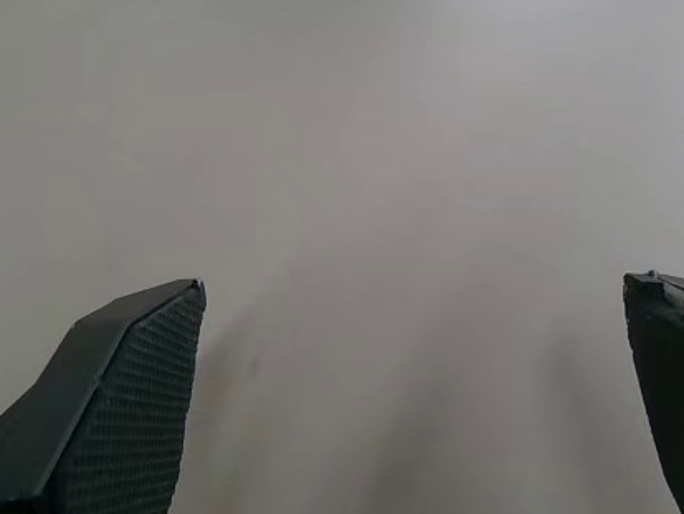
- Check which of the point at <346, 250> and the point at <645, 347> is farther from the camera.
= point at <346, 250>
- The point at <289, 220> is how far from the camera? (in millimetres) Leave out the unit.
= 162
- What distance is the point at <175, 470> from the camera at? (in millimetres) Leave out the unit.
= 90
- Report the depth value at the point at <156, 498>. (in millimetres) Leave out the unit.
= 81
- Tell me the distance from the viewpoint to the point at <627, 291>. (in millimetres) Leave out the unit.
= 104
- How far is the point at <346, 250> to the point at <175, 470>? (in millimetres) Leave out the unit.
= 77
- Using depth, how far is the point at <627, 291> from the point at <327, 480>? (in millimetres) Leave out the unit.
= 61
